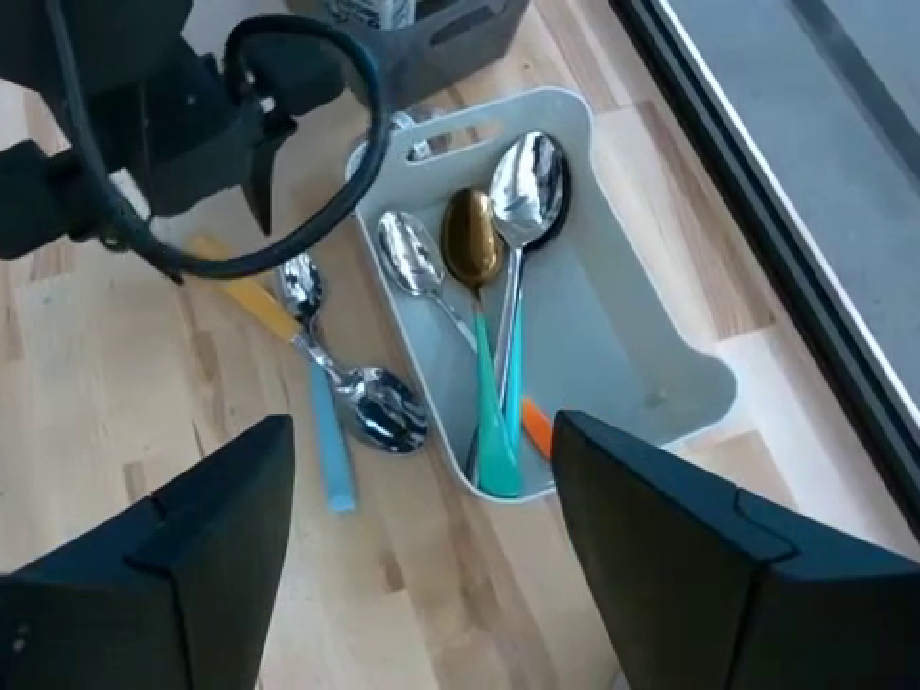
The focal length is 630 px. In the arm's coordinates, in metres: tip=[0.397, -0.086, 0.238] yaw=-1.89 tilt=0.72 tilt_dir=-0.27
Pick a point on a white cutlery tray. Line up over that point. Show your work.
White cutlery tray: at (650, 384)
Where the gripper would land: (419, 537)
Offset right in the picture: about 0.130 m
Offset up in the picture: about 0.081 m
Picture right, in the arm's axes = (cos(yaw), sin(yaw)) = (cos(-1.89), sin(-1.89)) = (-0.314, -0.949)
Picture up, in the arm's axes = (-sin(yaw), cos(yaw)) = (0.949, -0.314)
Move = offset right * picture right + offset up * picture up = 0.130 * (-0.314, -0.949) + 0.081 * (0.949, -0.314) = (0.036, -0.149) m
Target = tip + move = (0.397, -0.086) + (0.036, -0.149) = (0.433, -0.235) m
Distance to move = sqrt(0.036^2 + (-0.149)^2) = 0.153 m
Lined up already (within 0.02 m)? 0.153 >= 0.02, so no
